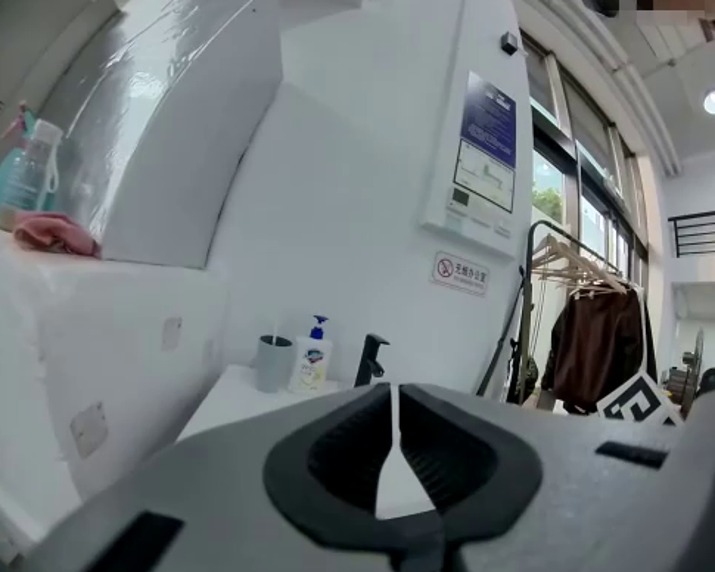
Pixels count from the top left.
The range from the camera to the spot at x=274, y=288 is 63.1 cm.
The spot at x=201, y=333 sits 46.9 cm from the camera.
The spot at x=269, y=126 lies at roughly 60.7 cm from the camera.
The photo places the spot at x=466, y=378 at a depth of 76.6 cm.
